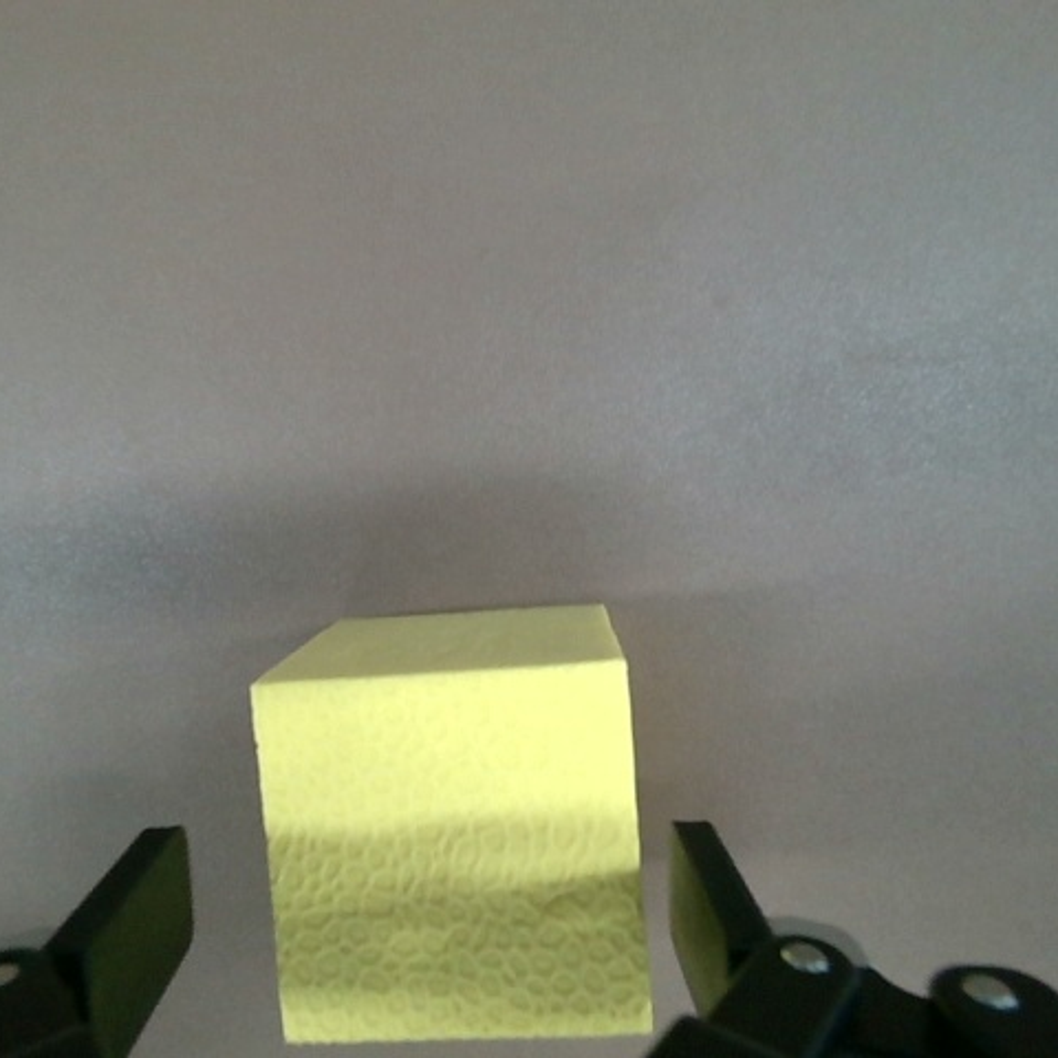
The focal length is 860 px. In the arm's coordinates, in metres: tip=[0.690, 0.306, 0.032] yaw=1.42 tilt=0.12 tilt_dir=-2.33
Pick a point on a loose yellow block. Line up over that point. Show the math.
Loose yellow block: pixel (450, 873)
Where the gripper would land: (429, 843)
Error right in the picture ≈ 0.008 m
Error up in the picture ≈ 0.007 m, ignoring height (the point only appears below the landing spot because of the viewpoint)
Picture right, in the arm's axes = (cos(yaw), sin(yaw)) = (cos(1.42), sin(1.42)) = (0.150, 0.989)
Picture up, in the arm's axes = (-sin(yaw), cos(yaw)) = (-0.989, 0.150)
Move = error right × picture right + error up × picture up = 0.008 × (0.150, 0.989) + 0.007 × (-0.989, 0.150) = (-0.006, 0.009) m
Target = tip + move = (0.690, 0.306) + (-0.006, 0.009) = (0.684, 0.315) m
Length of the move = √((-0.006)² + 0.009²) = 0.011 m
Lined up already (within 0.02 m)? 0.011 < 0.02, so yes
